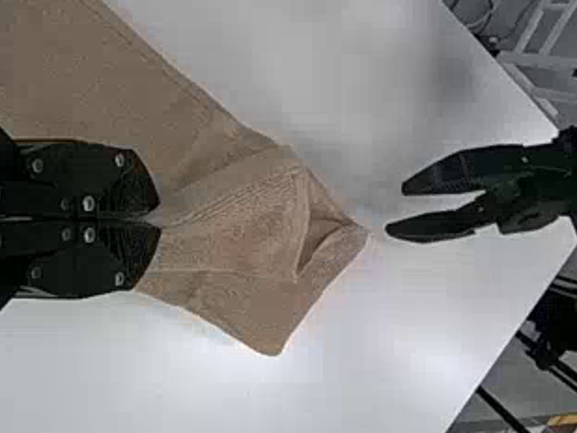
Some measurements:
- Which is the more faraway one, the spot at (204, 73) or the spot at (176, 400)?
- the spot at (176, 400)
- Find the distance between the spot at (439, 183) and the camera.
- about 31 cm
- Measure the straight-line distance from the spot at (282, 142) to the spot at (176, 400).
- about 31 cm
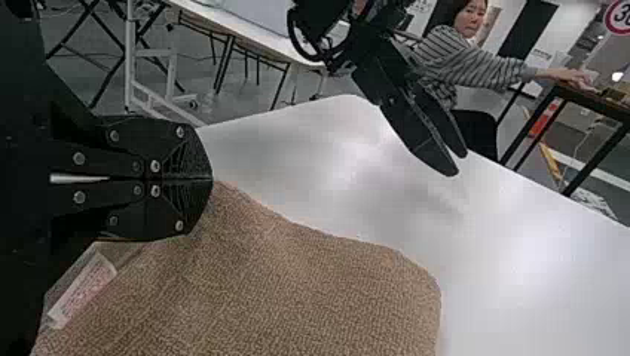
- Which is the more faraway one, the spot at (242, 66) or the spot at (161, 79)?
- the spot at (242, 66)
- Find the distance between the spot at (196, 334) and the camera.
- about 19 cm
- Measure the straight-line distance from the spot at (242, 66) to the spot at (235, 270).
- about 355 cm
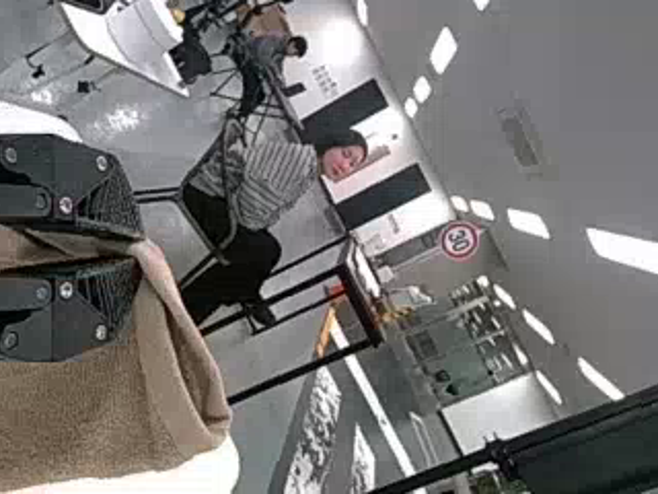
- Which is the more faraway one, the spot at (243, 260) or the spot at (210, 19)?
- the spot at (210, 19)
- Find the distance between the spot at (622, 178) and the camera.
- about 364 cm
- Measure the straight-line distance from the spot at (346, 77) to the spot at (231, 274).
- about 557 cm
